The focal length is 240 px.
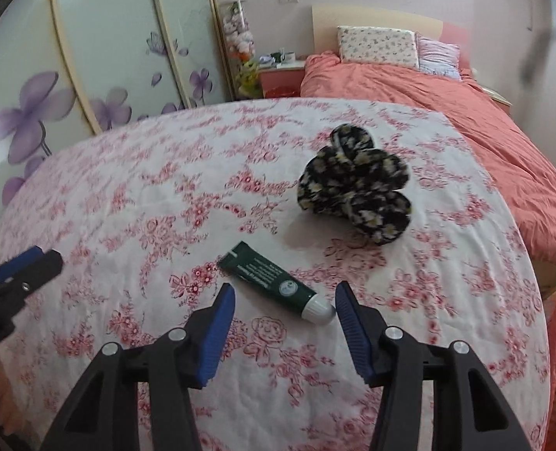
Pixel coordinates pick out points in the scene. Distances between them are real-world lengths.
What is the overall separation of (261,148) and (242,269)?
0.488ft

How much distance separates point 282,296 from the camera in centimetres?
12.7

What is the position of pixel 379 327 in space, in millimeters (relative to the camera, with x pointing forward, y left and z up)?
(79, -39, -39)

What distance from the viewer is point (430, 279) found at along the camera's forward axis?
128mm

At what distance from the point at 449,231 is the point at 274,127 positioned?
0.745ft

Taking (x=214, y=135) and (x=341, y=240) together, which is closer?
(x=341, y=240)

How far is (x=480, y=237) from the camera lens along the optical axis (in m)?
0.140

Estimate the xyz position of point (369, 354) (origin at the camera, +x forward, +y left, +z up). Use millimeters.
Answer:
(68, -31, -44)

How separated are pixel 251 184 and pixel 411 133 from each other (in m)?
0.206

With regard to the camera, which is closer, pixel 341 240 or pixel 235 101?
pixel 341 240

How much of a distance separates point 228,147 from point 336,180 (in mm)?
156

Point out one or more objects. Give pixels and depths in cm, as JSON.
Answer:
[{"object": "black-and-cream floral scrunchie", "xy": [356, 184], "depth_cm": 14.0}, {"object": "white cap", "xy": [318, 310], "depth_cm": 11.5}, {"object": "pink-flowered sheet", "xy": [152, 211], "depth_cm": 20.5}]

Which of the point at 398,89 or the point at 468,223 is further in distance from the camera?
the point at 398,89

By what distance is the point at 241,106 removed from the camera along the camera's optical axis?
34.8 centimetres

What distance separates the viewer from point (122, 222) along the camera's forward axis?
20.2 cm

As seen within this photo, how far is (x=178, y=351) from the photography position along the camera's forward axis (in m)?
0.068

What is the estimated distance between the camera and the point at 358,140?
15.0 cm

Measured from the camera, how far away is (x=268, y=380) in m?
0.106
